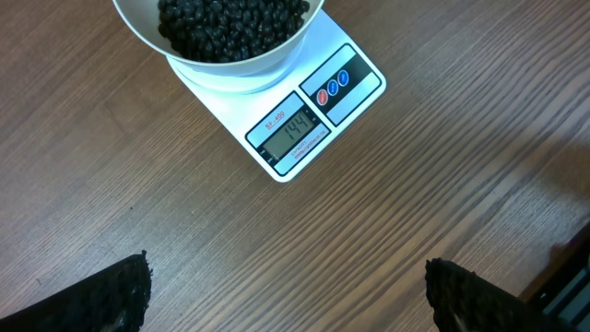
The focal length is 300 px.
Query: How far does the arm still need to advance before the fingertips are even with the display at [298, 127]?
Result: 0.211m
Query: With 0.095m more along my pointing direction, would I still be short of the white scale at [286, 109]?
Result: yes
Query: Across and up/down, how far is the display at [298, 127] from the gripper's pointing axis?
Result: 0.002m right, then 0.023m down
